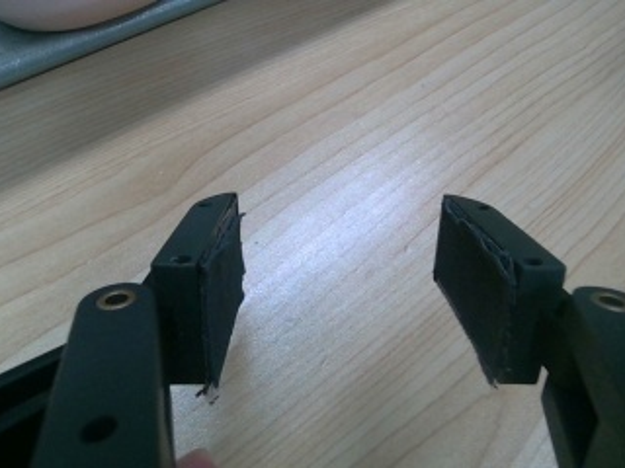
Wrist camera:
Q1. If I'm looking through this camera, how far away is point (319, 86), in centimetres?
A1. 18.4 centimetres

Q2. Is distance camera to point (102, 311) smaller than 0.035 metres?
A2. No

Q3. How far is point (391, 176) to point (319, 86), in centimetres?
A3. 5.3 centimetres

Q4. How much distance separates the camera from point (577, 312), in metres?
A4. 0.069 metres

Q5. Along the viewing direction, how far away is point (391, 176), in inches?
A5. 6.5 inches

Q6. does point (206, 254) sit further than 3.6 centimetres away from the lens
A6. Yes

